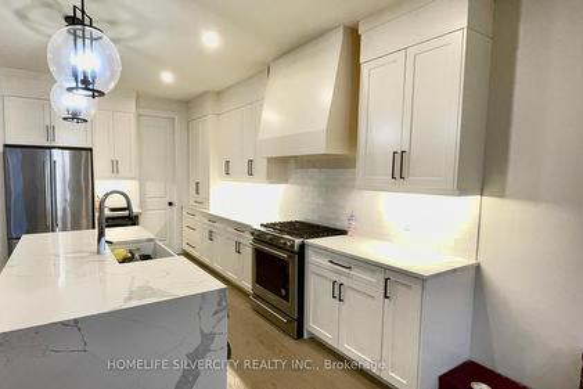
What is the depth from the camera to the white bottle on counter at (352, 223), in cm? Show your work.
Opposite edges: (352, 212), (352, 234)
True span parallel to the image plane ≈ 21.1 cm
Apparent span = 234 - 212 = 22 px
Focal length ≈ 320 px
Depth = focal length * true span / apparent span = 320 * 21.1 / 22 = 306.9 cm
